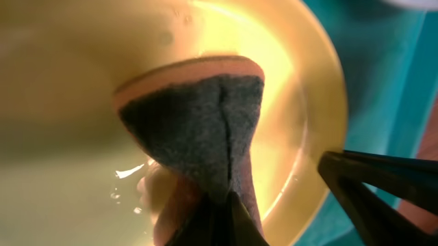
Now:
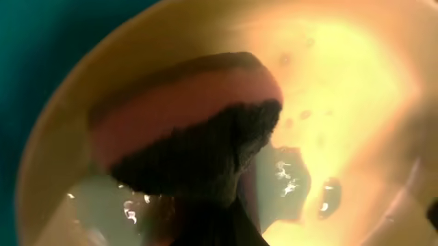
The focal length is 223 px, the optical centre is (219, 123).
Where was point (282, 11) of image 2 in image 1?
out of view
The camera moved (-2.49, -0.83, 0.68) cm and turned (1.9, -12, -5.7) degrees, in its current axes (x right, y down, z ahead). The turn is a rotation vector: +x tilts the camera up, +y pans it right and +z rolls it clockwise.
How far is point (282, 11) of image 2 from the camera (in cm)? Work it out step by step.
Match in image 1: out of view, so can't triangulate
Estimated depth ≈ 7.6 cm
